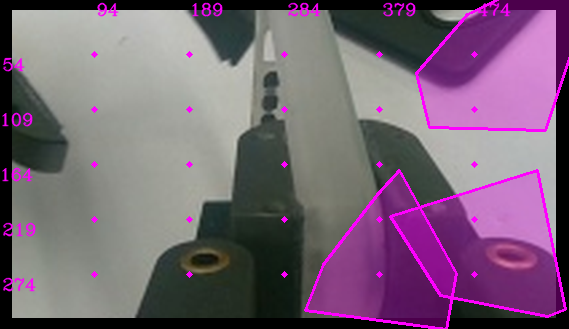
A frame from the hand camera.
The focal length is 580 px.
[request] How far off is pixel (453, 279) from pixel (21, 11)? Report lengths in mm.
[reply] 468mm
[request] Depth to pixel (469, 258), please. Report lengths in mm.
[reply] 75mm
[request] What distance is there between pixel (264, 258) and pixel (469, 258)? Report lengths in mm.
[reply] 27mm
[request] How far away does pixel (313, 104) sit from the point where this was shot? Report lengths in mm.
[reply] 103mm
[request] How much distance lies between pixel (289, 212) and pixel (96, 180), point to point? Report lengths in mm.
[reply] 278mm
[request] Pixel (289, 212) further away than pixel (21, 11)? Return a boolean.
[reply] false
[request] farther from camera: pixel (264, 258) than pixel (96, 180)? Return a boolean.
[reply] false
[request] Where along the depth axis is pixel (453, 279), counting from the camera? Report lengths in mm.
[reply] 77mm
